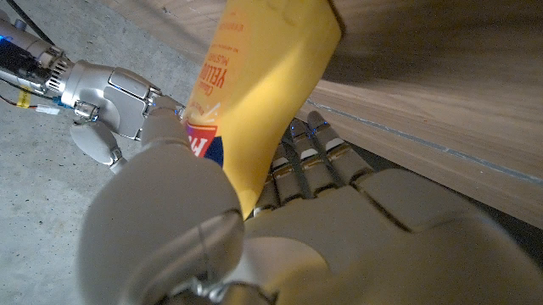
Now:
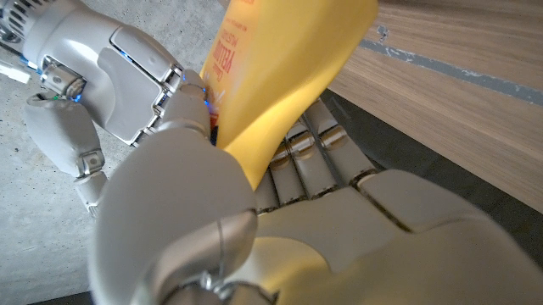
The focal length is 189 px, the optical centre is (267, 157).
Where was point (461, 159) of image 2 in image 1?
[404, 164]
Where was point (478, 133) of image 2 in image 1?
[395, 148]
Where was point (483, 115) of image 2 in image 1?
[386, 139]
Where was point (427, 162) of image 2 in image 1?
[384, 169]
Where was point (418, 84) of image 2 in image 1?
[343, 121]
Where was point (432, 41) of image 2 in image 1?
[331, 102]
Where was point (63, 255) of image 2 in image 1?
out of view
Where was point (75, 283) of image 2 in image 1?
out of view
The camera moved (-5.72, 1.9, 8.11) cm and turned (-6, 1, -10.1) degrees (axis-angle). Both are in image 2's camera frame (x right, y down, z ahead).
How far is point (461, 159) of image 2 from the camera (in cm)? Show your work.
Match in image 1: (404, 164)
Lens distortion: small
Without the rotation = (404, 164) rotated by (6, -1, 10.1) degrees = (397, 168)
Disparity in x = 397 - 461 = -64 px
Pixels from centre = 397 - 267 = 130 px
Depth = (focal length * move right - pixels from centre * move ahead) / disparity = (189 * (-5.72) - 130 * 8.11) / (-64) = (-1081.08 - 1054.3) / (-64) = -2135.38 / (-64) = 33.4 cm
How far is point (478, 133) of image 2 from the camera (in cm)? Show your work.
Match in image 1: (395, 148)
Lens distortion: small
Without the rotation = (395, 148) rotated by (6, -1, 10.1) degrees = (392, 151)
Disparity in x = 392 - 478 = -86 px
Pixels from centre = 392 - 267 = 125 px
Depth = (focal length * move right - pixels from centre * move ahead) / disparity = (189 * (-5.72) - 125 * 8.11) / (-86) = (-1081.08 - 1013.75) / (-86) = -2094.83 / (-86) = 24.4 cm
